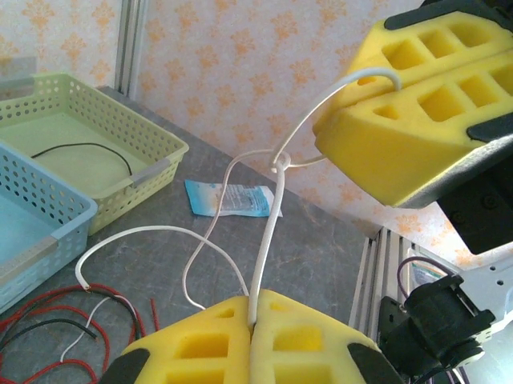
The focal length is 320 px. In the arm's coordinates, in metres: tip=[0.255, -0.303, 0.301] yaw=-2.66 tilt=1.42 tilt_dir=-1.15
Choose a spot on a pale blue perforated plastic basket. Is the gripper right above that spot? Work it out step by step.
Pale blue perforated plastic basket: at (33, 232)
Where the gripper would land: below the picture
Error right in the picture ~ -0.200 m
Error up in the picture ~ 0.237 m
Picture right, in the arm's axes = (cos(yaw), sin(yaw)) = (cos(-2.66), sin(-2.66)) = (-0.886, -0.463)
Picture up, in the arm's axes = (-sin(yaw), cos(yaw)) = (0.463, -0.886)
Move = error right * picture right + error up * picture up = -0.200 * (-0.886, -0.463) + 0.237 * (0.463, -0.886) = (0.287, -0.117) m
New position = tip + move = (0.255, -0.303) + (0.287, -0.117) = (0.542, -0.420) m
Distance to move = sqrt(0.287**2 + (-0.117)**2) = 0.310 m
Lined up (within 0.02 m)? 0.310 >= 0.02, so no
